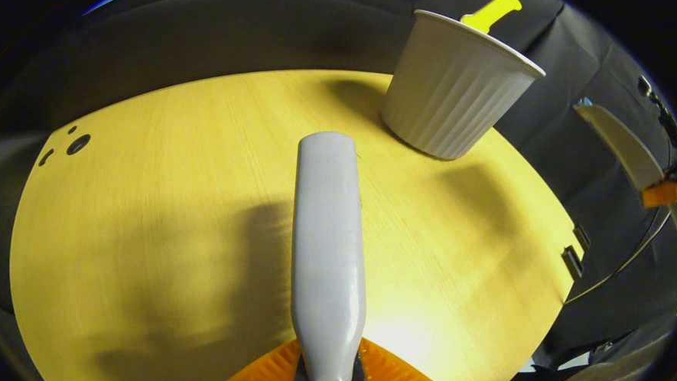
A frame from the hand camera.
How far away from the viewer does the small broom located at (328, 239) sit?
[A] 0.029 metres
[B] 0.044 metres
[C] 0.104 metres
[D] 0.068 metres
[C]
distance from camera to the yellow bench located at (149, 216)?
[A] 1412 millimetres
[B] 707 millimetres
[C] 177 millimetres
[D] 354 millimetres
[C]
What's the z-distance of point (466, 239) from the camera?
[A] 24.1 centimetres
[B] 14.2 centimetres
[A]
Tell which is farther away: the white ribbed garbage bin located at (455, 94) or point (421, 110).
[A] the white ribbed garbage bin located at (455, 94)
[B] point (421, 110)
[B]
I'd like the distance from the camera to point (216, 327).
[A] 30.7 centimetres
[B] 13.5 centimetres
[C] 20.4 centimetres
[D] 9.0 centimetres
[B]
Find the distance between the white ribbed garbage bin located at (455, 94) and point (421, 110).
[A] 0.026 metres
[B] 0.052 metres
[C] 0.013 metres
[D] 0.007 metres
[B]
